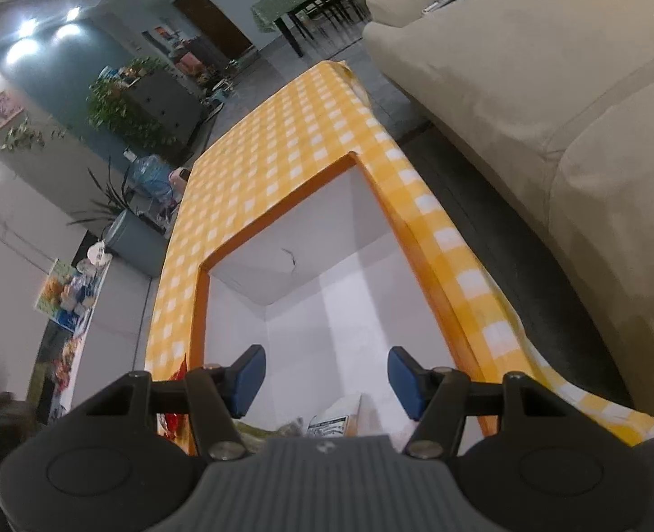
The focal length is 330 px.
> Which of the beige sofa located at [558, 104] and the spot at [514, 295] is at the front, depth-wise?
The beige sofa located at [558, 104] is closer to the camera.
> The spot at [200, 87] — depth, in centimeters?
418.7 cm, roughly.
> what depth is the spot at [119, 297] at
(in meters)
The camera is 1.614 m from the spot at [119, 297].
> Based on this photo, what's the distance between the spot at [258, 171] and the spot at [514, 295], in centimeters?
I'd say 62.3 cm.
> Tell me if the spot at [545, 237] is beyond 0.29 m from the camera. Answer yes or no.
Yes
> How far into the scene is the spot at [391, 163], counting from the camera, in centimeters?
Roughly 44.6 cm.
